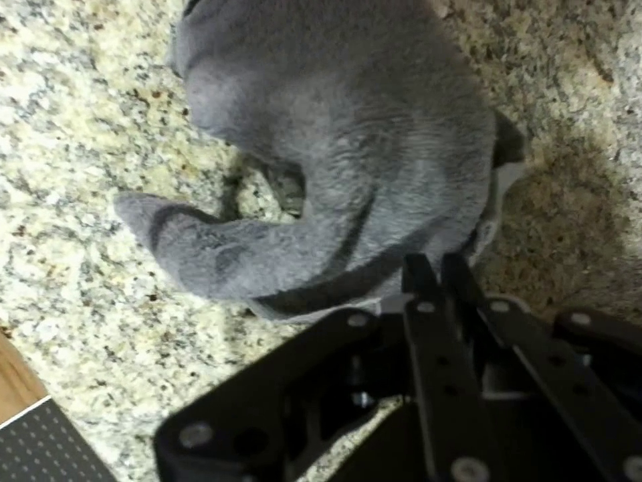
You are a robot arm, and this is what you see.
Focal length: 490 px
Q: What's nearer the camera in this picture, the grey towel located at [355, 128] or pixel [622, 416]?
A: pixel [622, 416]
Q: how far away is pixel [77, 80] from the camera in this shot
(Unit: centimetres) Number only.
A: 30.9
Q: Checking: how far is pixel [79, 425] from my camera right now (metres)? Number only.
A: 0.330
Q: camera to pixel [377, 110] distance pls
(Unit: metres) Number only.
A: 0.177
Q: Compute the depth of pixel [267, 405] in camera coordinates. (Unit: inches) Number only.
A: 3.7
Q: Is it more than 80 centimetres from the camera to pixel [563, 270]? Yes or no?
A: no
